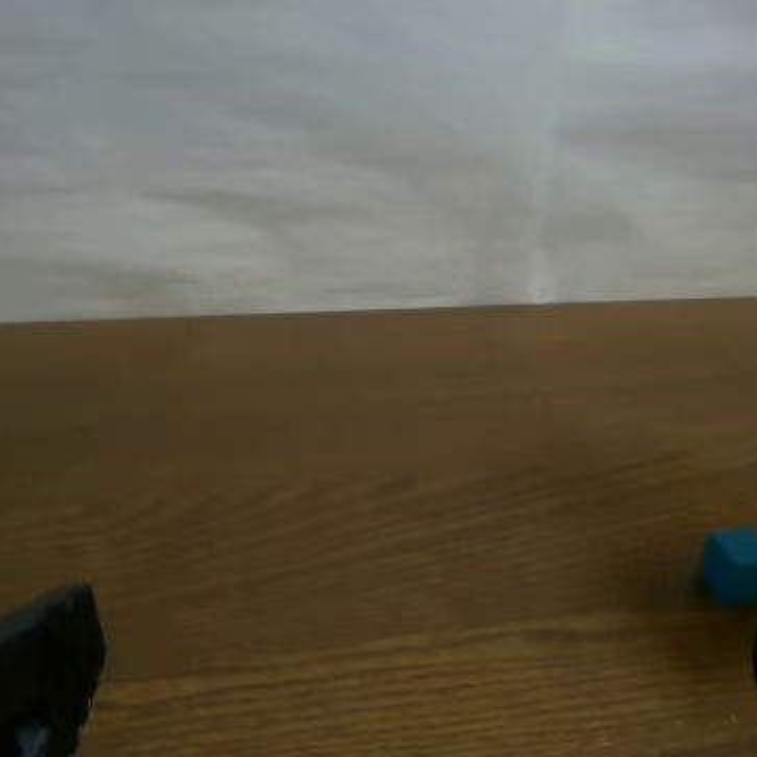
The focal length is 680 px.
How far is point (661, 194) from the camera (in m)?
0.661
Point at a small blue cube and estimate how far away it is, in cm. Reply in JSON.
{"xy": [741, 564], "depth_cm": 33.4}
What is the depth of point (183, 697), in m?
0.285
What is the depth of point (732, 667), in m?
0.311
